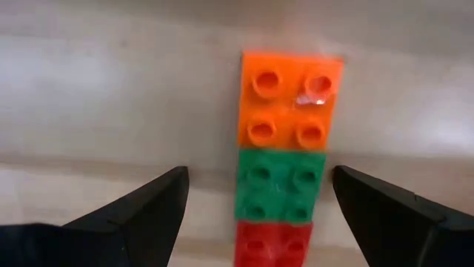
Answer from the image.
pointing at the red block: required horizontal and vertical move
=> 0 cm to the right and 2 cm down
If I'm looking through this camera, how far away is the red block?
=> approximately 10 cm
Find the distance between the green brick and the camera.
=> approximately 9 cm
